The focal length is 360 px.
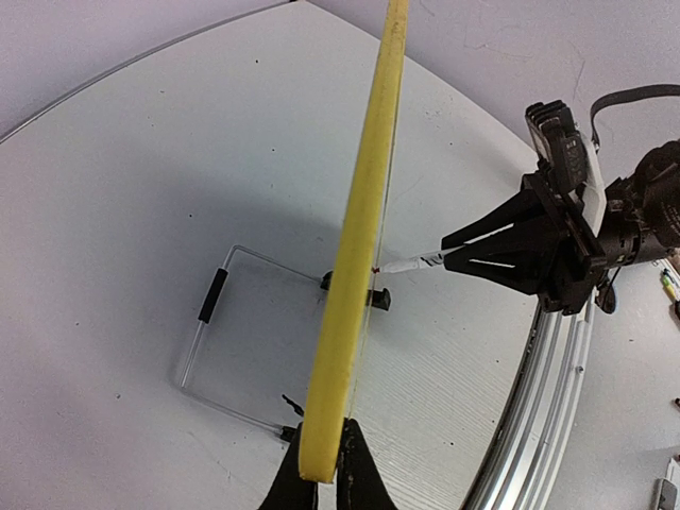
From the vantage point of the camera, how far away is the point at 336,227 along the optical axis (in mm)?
411

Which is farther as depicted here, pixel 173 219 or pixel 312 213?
pixel 312 213

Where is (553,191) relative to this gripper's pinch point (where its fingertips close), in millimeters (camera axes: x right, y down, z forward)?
(161, -93, 134)

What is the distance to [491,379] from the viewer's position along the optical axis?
372 millimetres

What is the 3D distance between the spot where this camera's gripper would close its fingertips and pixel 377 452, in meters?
0.25

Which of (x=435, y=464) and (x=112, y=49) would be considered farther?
(x=112, y=49)

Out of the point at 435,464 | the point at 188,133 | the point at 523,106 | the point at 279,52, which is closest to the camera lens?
the point at 435,464

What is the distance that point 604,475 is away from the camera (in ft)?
1.09

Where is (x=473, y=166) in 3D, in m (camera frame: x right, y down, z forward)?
(0.232, -0.134, 0.550)

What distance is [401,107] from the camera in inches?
22.40

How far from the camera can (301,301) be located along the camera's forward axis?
0.36 metres

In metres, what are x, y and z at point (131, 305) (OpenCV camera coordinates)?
(-0.188, 0.053, 0.302)

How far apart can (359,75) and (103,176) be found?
0.45 m

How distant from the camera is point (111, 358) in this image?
0.27m

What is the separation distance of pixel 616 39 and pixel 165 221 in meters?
0.78

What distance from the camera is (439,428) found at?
1.077 feet

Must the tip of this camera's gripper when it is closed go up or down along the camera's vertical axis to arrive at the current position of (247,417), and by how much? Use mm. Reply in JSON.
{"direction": "down", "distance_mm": 95}

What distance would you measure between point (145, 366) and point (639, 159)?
89.9 centimetres

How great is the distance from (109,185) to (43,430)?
0.876ft

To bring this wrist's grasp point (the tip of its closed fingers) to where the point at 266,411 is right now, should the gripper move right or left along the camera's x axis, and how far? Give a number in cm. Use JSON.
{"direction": "left", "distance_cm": 5.7}

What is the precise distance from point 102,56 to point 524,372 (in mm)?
754

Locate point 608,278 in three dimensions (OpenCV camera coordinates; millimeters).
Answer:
(502, 55, 521)

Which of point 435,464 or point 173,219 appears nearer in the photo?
point 435,464

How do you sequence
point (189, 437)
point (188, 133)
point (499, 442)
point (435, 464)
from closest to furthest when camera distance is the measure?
point (189, 437) → point (435, 464) → point (499, 442) → point (188, 133)

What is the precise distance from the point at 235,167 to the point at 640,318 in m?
0.74

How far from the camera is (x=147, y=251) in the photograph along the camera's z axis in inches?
13.09

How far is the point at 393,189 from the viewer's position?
467 mm
